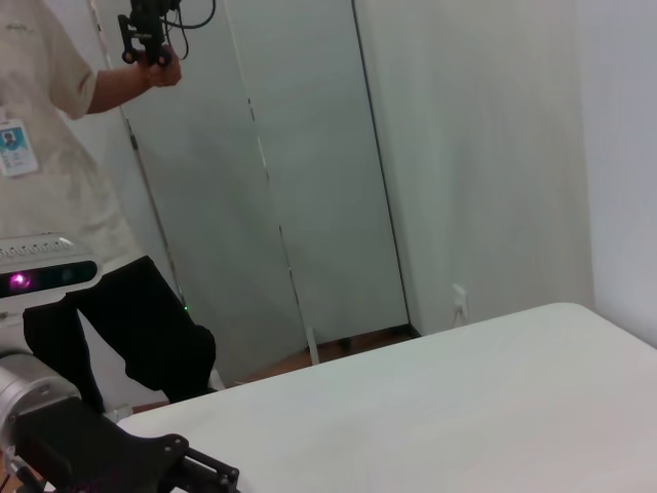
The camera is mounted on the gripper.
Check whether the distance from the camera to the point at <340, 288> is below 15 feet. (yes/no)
Yes.

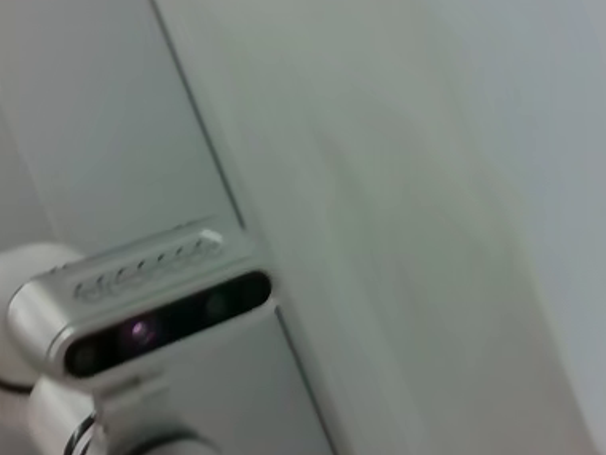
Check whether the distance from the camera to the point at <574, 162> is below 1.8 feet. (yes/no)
No.

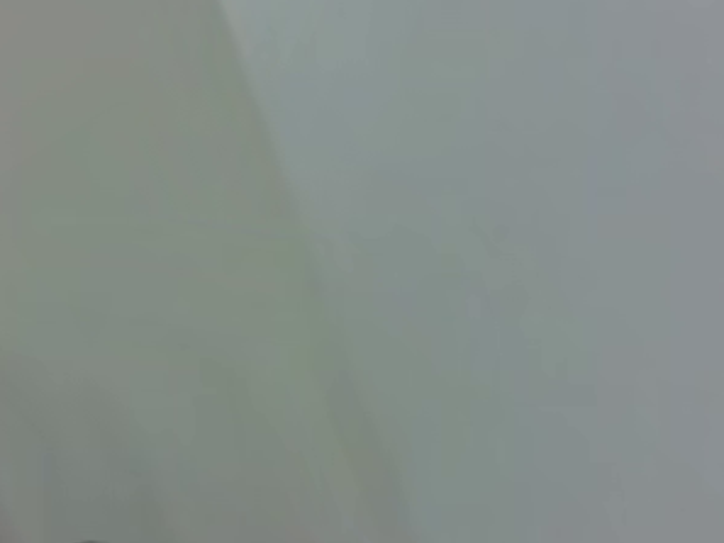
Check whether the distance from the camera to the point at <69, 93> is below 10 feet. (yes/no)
Yes.

